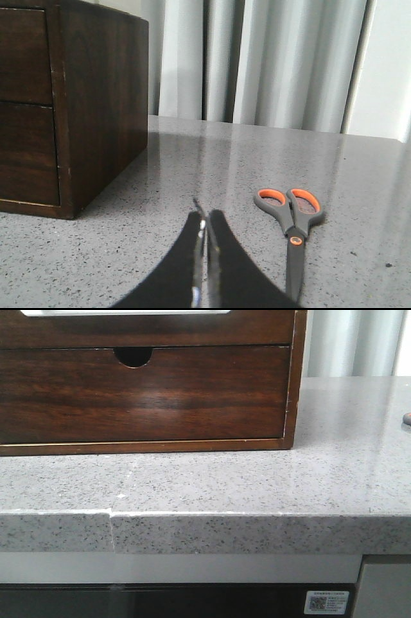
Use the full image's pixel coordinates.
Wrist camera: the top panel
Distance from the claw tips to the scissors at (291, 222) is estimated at 0.23 metres.
